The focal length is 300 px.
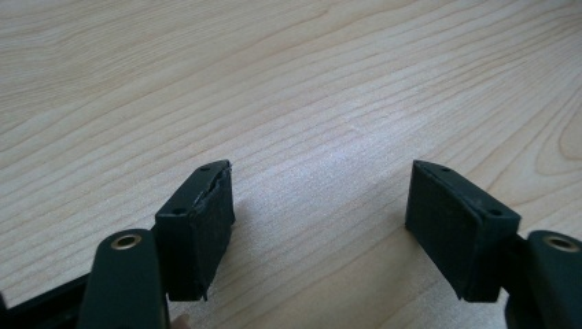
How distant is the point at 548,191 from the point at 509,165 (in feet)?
0.050

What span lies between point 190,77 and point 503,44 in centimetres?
16.0

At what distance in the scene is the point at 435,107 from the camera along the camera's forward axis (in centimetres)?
13.2

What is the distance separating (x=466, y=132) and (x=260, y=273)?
0.101 m

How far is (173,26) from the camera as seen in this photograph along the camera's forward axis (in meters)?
0.161

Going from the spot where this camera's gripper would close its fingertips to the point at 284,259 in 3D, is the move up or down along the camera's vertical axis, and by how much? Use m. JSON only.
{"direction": "down", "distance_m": 0.024}

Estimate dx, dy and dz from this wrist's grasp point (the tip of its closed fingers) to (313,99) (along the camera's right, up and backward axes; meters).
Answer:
(0.001, 0.037, -0.021)

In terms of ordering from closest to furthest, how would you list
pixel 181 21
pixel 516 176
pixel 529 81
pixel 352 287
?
1. pixel 352 287
2. pixel 516 176
3. pixel 529 81
4. pixel 181 21

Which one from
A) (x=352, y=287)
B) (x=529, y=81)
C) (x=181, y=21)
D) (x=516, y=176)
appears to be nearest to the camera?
(x=352, y=287)

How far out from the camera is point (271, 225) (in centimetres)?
10.5

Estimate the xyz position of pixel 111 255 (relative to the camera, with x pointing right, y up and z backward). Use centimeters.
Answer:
(-3.5, -1.8, -5.9)

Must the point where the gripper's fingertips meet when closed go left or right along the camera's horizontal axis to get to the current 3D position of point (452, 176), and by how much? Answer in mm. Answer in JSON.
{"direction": "right", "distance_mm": 34}

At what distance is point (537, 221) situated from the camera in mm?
105

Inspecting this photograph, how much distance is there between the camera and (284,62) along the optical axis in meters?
0.147

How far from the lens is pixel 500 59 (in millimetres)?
148

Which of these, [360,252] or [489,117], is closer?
[360,252]

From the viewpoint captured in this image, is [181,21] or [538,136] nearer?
[538,136]

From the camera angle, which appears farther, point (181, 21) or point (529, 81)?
point (181, 21)

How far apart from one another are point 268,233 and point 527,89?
13.6 cm

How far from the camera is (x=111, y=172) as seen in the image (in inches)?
4.55

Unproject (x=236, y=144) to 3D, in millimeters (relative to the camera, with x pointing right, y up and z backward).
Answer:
(-22, 8, -122)

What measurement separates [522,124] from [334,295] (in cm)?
11.0

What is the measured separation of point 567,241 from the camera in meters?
0.060

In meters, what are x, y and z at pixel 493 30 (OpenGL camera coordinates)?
(0.109, 0.072, -0.159)

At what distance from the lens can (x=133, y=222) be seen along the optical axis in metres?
0.105

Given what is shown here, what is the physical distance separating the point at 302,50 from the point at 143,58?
0.263ft

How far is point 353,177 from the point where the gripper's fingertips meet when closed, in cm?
1.5
